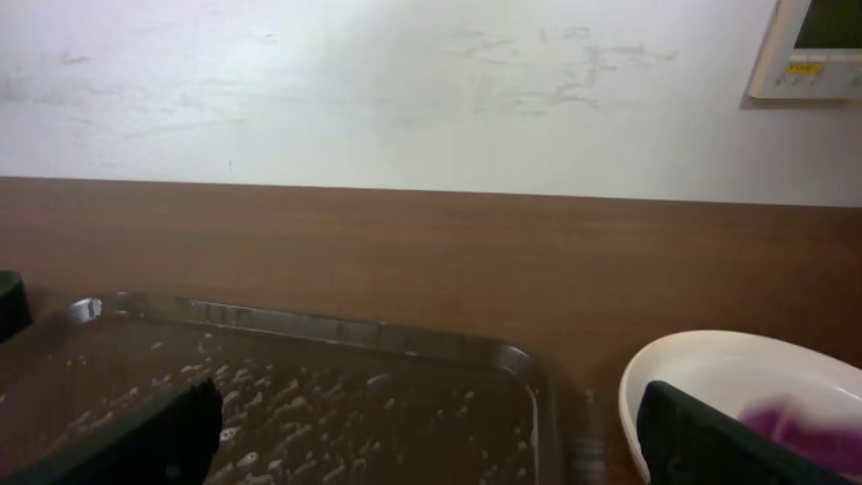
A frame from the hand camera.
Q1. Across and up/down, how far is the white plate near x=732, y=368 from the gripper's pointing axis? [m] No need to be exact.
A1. right: 0.23 meters and down: 0.15 meters

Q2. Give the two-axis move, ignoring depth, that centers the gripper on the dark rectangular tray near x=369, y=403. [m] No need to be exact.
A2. left: 0.04 meters and down: 0.15 meters

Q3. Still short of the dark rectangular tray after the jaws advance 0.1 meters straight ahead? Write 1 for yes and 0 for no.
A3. 1

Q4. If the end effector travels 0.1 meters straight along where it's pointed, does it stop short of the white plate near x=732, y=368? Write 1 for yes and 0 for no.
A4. 1

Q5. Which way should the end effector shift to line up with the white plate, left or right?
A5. right

